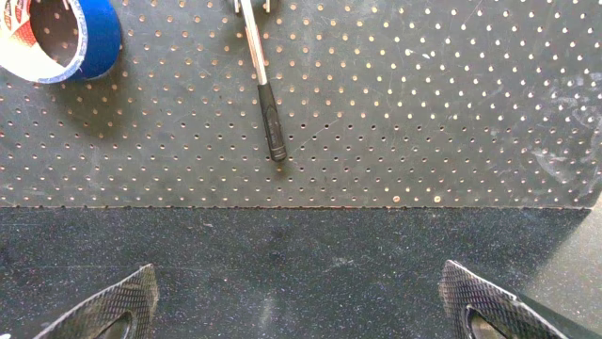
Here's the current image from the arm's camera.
Seen from the camera, the hammer @ (261, 80) lies at a depth of 302 millimetres.
The photo places the blue tape roll @ (57, 38) at a depth of 294 millimetres.
The direct distance between the blue tape roll @ (57, 38) and the hammer @ (261, 80) works out to 199 millimetres.
The direct distance between pixel (199, 38) and pixel (425, 298) works out to 318 millimetres.
The estimated distance from pixel (470, 154) to pixel (583, 206) is 176 millimetres.
The segment joining pixel (483, 183) and pixel (550, 192) has a length of 89 millimetres.
Pixel (550, 192) lies at roughly 376 millimetres from the camera.
The z-distance from the camera to pixel (467, 73) is 316 millimetres.
